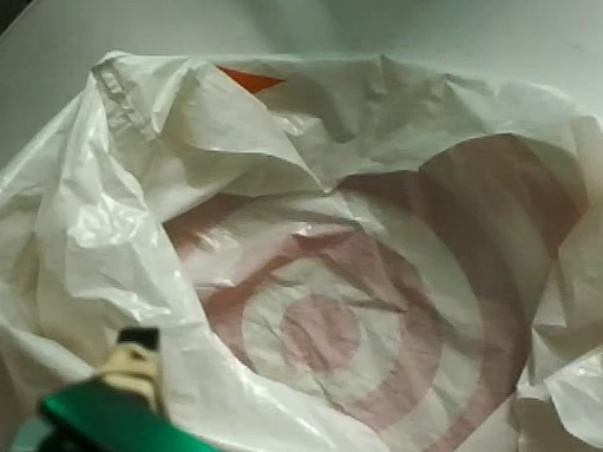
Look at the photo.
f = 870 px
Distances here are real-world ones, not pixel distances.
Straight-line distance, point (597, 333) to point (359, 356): 5.0 inches.
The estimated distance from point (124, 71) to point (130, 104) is 0.6 inches.
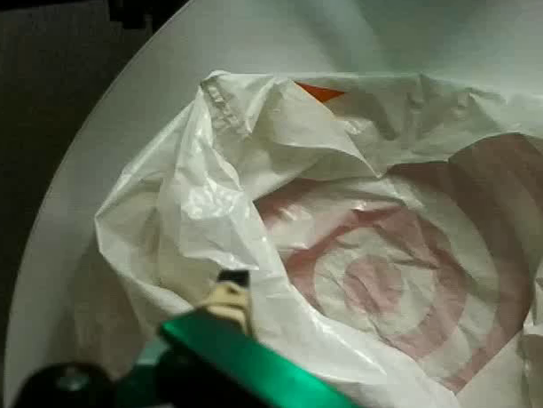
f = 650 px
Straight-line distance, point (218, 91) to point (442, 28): 6.1 inches.
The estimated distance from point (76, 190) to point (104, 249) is 5.7 inches.
